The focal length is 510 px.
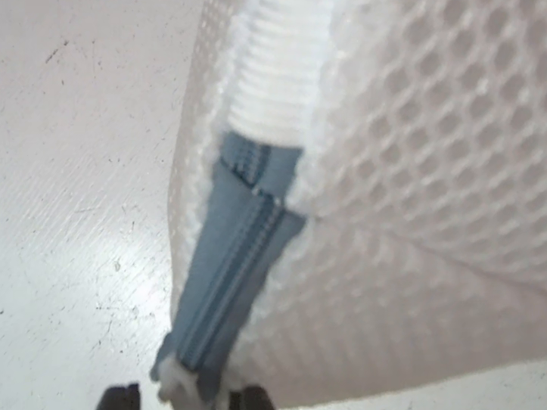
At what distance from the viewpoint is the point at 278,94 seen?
67 mm

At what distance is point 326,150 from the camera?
0.07 m

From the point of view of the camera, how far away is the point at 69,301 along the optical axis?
0.840 feet

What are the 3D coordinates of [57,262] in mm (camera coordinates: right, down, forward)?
(-114, 27, 258)

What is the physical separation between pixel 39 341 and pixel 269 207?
0.23 meters

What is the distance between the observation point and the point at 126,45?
0.25 m

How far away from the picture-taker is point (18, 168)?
265 mm

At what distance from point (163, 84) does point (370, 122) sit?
0.19 m

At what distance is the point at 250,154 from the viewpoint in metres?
0.07

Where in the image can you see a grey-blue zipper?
(233, 256)

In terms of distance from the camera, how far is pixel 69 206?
0.26 m

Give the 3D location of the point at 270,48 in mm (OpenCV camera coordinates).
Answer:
(-1, -19, 64)

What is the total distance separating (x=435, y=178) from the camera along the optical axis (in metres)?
0.07
